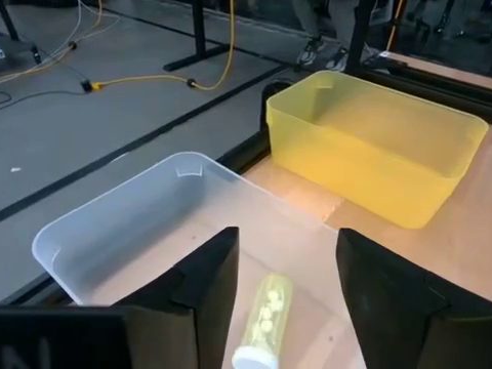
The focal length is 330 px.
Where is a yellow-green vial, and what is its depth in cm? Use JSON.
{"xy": [257, 353], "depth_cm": 18.4}
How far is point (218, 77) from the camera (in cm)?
294.0
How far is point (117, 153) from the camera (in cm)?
204.2
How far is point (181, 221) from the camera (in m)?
0.286
